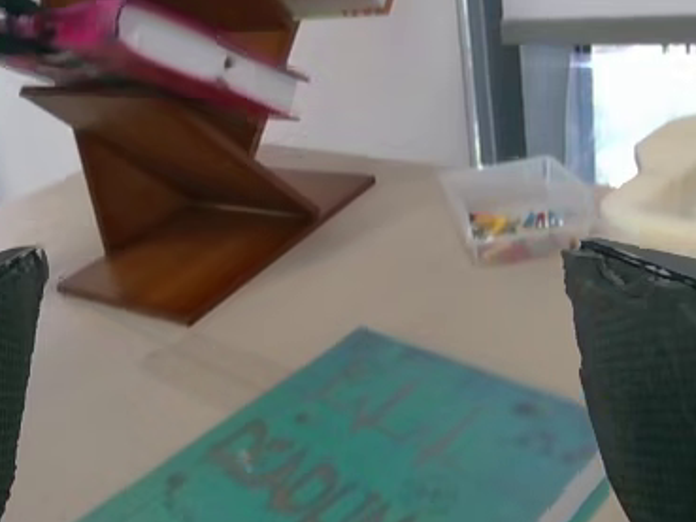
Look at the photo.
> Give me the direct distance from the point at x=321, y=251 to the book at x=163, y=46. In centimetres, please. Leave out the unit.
23.0
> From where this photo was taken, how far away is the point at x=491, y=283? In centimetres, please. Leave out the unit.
54.1
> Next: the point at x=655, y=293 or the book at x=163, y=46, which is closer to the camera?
point at x=655, y=293
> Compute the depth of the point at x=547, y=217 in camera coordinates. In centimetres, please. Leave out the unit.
58.2
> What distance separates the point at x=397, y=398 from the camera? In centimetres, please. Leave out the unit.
39.9
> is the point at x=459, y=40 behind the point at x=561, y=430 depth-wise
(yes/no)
yes
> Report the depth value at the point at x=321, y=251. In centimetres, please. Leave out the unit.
61.5
